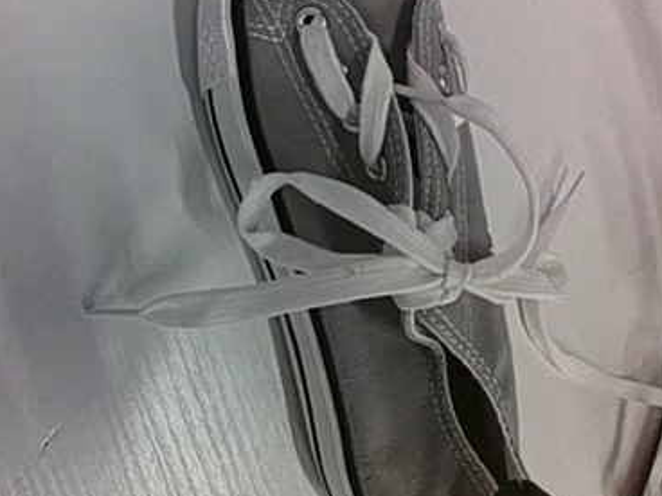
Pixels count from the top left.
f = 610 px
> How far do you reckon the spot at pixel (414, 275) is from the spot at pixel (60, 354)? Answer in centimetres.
Approximately 10.9 cm.
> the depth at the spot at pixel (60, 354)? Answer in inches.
Around 6.8 in.
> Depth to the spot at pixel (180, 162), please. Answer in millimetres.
It's 195 mm away.
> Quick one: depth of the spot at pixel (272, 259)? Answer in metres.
It's about 0.178 m away.
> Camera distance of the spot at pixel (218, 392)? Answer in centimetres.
Looks like 20.0 cm.
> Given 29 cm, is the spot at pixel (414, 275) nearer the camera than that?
yes
